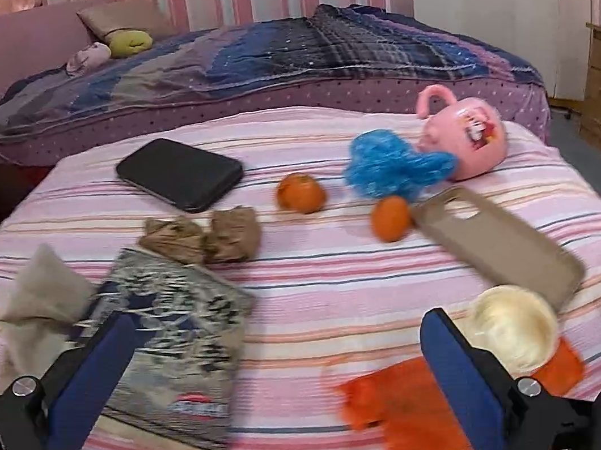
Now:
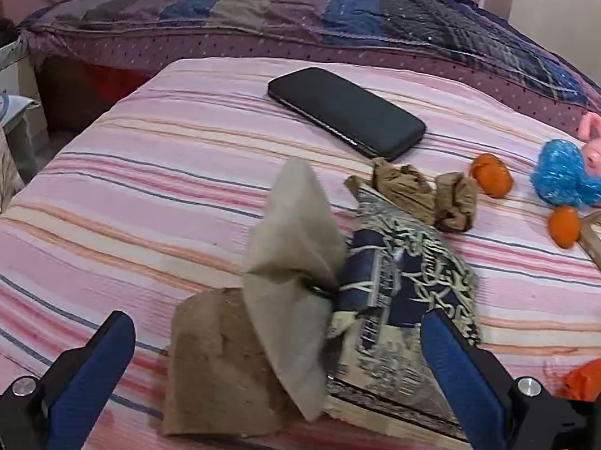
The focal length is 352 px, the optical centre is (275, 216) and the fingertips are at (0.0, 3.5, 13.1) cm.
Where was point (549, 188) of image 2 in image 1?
[364, 185]
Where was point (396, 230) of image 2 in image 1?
[139, 276]
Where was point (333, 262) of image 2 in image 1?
[72, 309]
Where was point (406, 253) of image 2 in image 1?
[134, 294]
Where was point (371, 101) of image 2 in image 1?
[195, 157]
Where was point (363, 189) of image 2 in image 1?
[128, 248]
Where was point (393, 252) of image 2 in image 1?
[125, 294]
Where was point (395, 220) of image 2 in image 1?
[141, 268]
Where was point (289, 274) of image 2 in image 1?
[28, 320]
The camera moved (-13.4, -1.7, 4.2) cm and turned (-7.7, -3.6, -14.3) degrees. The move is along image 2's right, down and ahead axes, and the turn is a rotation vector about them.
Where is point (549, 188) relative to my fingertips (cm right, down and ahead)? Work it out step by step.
Match in image 1: (364, 185)
Lens distortion: too large to triangulate
Depth by eye ≈ 22.9 cm
Right of the camera ≈ 23.1 cm
Down from the camera ≈ -2.4 cm
From the fingertips = (right, down, depth) - fingertips = (23.1, -2.4, 22.9) - (0.0, 3.5, 13.1) = (23.1, -5.9, 9.8) cm
Between the fingers? no
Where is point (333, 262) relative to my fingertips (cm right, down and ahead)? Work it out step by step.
Match in image 1: (72, 309)
Lens distortion: too large to triangulate
Depth by eye ≈ 13.9 cm
Right of the camera = (x - centre x) · depth / focal length = (333 - 275) · 13.9 / 352 = 2.3 cm
Down from the camera = (y - centre y) · depth / focal length = (262 - 216) · 13.9 / 352 = 1.8 cm
From the fingertips = (right, down, depth) - fingertips = (2.3, 1.8, 13.9) - (0.0, 3.5, 13.1) = (2.3, -1.7, 0.8) cm
Between the fingers? maybe
